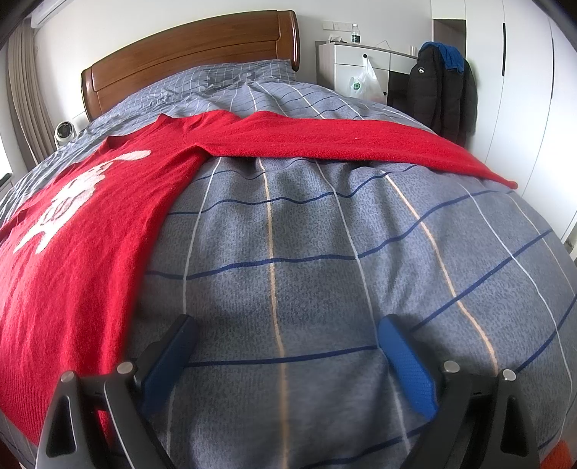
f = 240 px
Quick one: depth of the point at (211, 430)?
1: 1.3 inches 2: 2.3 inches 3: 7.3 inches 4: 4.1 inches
2

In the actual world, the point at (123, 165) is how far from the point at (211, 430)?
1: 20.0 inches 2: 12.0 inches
2

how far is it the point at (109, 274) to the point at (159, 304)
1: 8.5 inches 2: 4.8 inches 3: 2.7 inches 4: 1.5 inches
4

